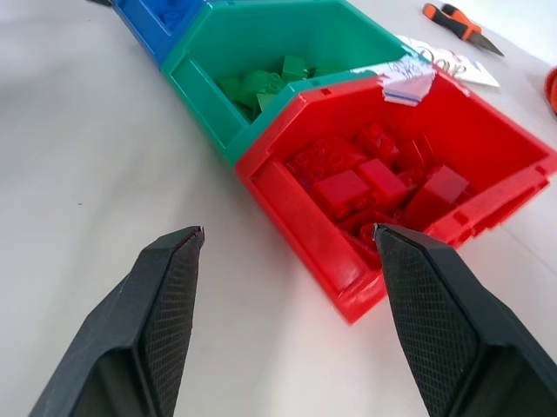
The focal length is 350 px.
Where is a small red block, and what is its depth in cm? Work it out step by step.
Pixel: (389, 188)
Opposite edges: (360, 164), (400, 204)
Apparent size = sqrt((400 - 360)**2 + (204 - 164)**2) = 57 px
Actual size ~ 3.6 cm
Depth = focal length * actual size / apparent size = 350 * 3.6 / 57 = 22.1 cm
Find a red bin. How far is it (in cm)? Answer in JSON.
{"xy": [466, 164], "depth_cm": 26.5}
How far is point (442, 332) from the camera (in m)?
0.07
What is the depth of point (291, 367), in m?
0.18
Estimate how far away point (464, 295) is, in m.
0.06
